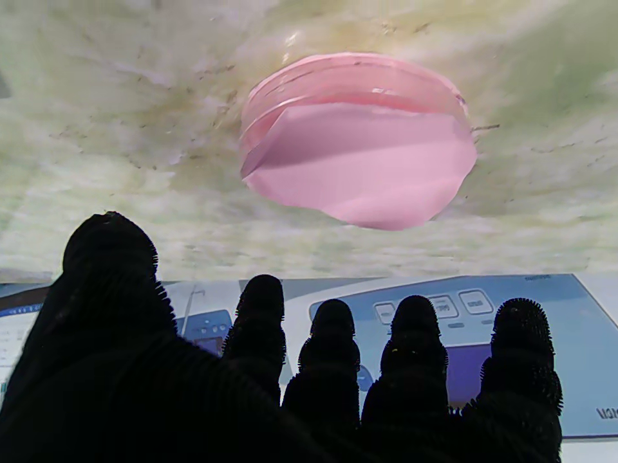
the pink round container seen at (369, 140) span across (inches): 3
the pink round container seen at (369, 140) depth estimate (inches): 5
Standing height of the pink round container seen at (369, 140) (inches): 1
